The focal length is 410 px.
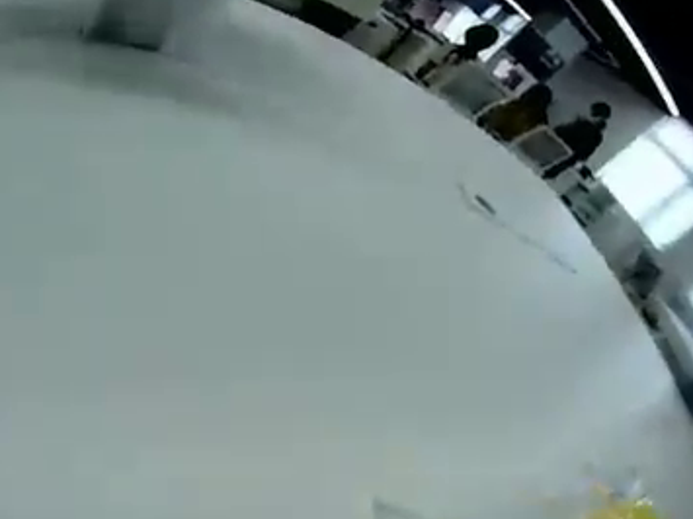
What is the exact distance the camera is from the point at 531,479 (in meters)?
0.216

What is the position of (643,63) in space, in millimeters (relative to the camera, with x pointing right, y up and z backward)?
(3324, 2666, -3647)

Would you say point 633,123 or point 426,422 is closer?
point 426,422

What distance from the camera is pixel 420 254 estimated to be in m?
0.327

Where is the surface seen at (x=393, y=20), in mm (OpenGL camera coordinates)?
(280, 1928, -2870)

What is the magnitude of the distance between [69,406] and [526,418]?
0.277m

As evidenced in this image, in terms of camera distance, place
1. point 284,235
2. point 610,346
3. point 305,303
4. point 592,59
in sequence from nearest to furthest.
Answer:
point 305,303
point 284,235
point 610,346
point 592,59

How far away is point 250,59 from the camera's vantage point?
436mm

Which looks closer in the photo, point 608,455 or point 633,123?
point 608,455

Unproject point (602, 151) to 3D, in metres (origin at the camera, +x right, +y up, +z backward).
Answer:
(3.352, 1.688, -4.759)

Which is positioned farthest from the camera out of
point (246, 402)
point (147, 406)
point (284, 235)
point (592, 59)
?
point (592, 59)

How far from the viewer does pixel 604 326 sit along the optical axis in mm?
554

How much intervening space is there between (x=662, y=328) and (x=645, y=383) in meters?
1.752

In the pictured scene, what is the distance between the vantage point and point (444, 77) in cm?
237.2

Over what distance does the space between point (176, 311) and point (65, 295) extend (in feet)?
0.169

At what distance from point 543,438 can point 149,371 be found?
262mm

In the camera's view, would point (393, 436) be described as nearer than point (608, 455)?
Yes

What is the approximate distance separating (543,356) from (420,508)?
238 millimetres

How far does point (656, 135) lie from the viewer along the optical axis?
4186 millimetres

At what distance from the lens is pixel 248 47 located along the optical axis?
46.7 cm

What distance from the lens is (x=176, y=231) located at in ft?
0.658

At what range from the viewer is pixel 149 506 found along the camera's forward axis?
10.7 centimetres

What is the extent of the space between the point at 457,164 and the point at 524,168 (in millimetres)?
572
